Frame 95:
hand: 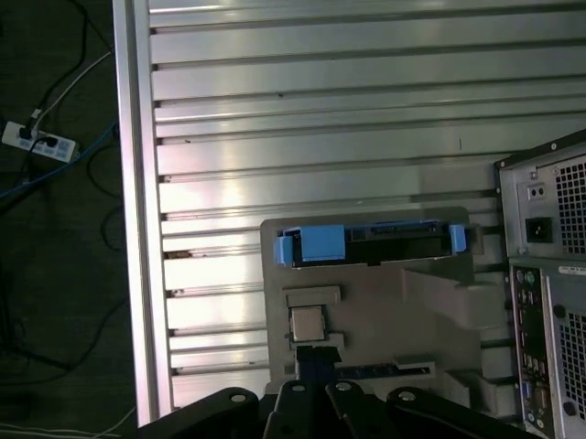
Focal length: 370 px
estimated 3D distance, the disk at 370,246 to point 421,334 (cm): 19.5
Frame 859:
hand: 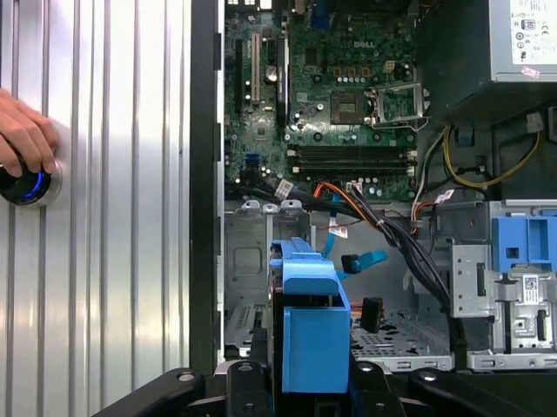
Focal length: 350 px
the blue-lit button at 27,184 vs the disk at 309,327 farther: blue-lit button
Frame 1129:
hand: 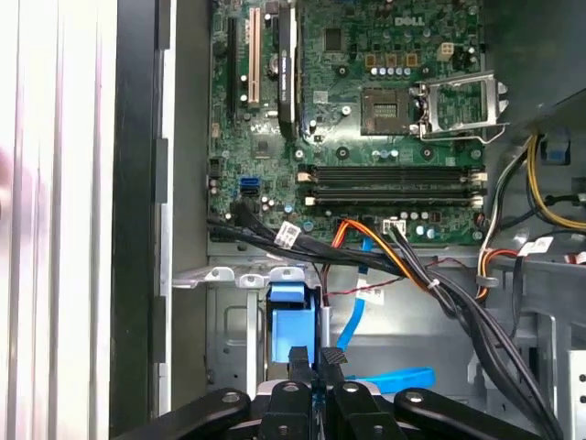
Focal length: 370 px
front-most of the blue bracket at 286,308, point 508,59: blue bracket at 286,308
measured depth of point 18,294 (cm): 34.9
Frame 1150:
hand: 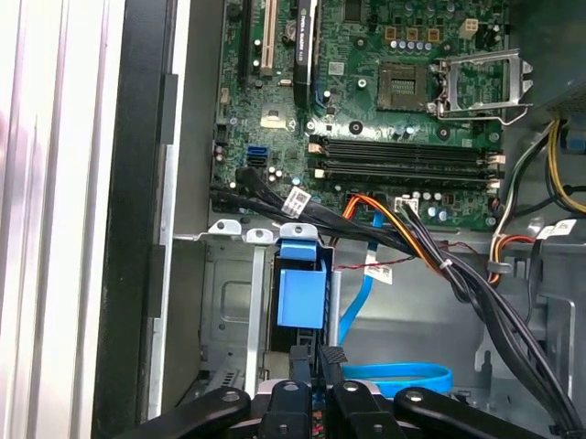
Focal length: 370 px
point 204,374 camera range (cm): 31.5
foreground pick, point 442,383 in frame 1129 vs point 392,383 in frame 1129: point 392,383 in frame 1129
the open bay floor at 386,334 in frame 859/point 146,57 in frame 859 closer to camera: open bay floor at 386,334 in frame 859
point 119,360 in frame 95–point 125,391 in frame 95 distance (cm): 10.5
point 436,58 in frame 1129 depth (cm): 32.4
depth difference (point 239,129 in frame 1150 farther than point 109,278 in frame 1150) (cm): 15.9
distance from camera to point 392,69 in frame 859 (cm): 43.1
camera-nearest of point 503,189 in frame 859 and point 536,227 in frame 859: point 536,227 in frame 859
